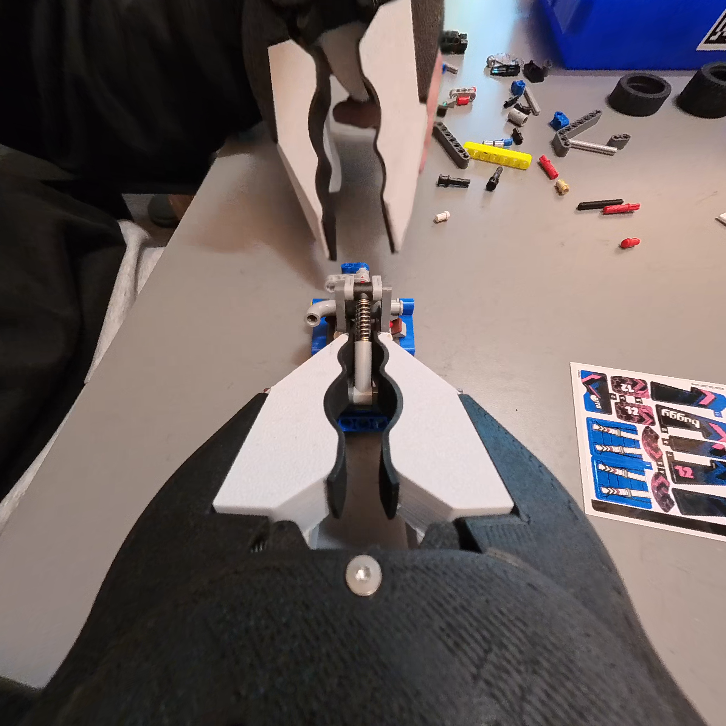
**Question:** From the camera, how far is the surface at (455, 92) in m?
**Answer:** 0.28

**Question:** As seen in the photo, which lies farther from the camera: the surface at (425, 475) or the surface at (719, 153)?
**Answer:** surface at (719, 153)

**Question:** Is the surface at (230, 287) further back in the scene than the surface at (592, 3)?
**Answer:** No

**Question:** What's the depth to the surface at (493, 235) in m?
**Answer:** 0.22

